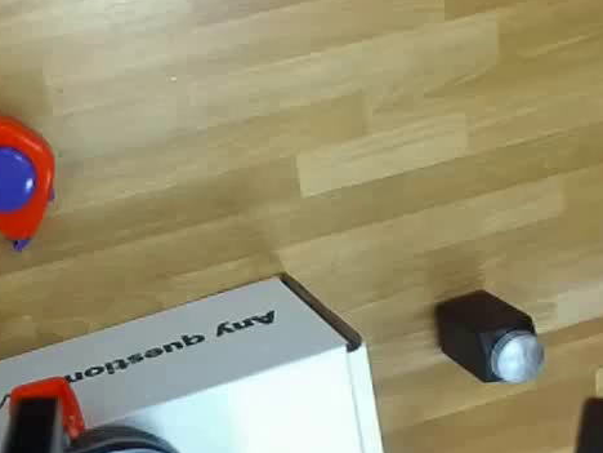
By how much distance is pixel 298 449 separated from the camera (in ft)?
1.574

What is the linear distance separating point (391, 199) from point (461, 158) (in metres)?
0.049

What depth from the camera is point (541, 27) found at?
590mm

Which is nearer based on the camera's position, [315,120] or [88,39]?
[88,39]

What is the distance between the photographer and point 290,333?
493 millimetres

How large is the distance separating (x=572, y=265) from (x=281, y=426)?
26.3 cm

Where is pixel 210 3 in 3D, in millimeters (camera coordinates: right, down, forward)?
(-50, -118, 516)

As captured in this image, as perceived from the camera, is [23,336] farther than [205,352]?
Yes

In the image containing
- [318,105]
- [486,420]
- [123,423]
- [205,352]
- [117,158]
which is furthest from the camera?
[486,420]

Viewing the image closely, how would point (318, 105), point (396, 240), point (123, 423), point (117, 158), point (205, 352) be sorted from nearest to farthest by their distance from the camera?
point (123, 423)
point (205, 352)
point (117, 158)
point (318, 105)
point (396, 240)

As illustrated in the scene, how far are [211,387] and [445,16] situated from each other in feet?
0.840

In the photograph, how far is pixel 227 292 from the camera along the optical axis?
0.564m

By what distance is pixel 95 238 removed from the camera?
529mm

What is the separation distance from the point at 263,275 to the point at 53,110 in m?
0.159

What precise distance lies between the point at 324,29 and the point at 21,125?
0.578 feet

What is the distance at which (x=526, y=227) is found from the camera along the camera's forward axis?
2.055 ft

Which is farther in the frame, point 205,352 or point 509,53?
point 509,53

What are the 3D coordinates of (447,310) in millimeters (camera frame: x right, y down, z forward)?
(90, 54, 614)

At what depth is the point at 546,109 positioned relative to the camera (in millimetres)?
607

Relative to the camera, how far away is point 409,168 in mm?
585

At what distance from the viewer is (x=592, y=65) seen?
1.997 ft

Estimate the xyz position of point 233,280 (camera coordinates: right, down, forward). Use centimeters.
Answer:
(-4.1, 3.2, 56.5)

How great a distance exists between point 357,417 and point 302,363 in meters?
0.047
